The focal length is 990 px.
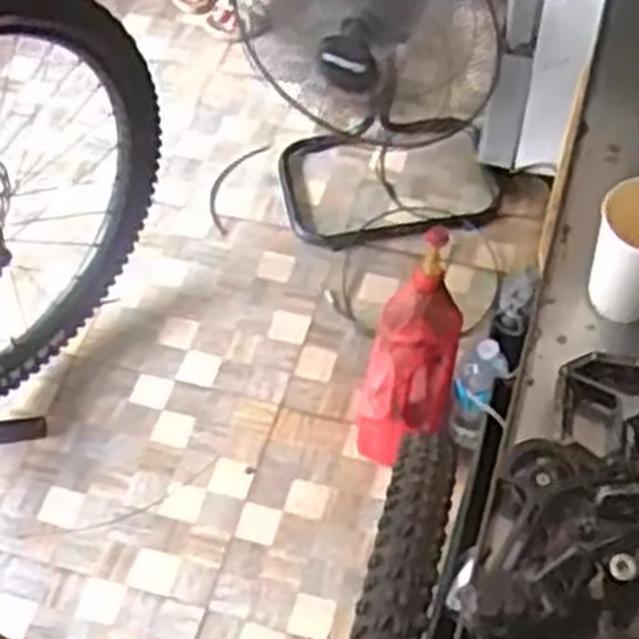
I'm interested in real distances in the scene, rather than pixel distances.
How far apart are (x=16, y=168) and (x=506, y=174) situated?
1011mm

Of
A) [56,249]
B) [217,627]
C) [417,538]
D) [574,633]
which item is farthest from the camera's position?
[56,249]

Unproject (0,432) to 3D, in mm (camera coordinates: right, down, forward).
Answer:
(-588, 209, 1786)

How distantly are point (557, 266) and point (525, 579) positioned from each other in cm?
31.1

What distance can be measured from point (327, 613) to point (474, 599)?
1013mm

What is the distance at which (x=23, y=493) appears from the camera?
1725 mm

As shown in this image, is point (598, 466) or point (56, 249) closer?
point (598, 466)

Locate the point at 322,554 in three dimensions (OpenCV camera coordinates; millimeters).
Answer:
(5, 400, 1641)

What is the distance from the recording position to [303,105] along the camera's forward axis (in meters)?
2.33

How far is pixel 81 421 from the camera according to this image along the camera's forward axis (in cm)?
179.7

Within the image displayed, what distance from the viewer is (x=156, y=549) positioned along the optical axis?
165.5cm

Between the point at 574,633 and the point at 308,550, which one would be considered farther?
the point at 308,550

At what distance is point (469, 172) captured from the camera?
2.17m

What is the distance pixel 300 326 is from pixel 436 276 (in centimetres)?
44.3

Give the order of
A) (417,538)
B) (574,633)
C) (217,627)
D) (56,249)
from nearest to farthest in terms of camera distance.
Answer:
1. (574,633)
2. (417,538)
3. (217,627)
4. (56,249)

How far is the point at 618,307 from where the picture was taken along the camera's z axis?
0.79 metres

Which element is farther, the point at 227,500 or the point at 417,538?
the point at 227,500

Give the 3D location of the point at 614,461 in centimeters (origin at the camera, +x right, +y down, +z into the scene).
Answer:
(20.3, 10.0, 68.4)

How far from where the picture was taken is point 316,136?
2249 mm

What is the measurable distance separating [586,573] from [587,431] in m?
0.16

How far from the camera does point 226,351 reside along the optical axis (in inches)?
75.84

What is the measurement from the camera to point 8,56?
2374 mm

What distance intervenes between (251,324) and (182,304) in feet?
0.47
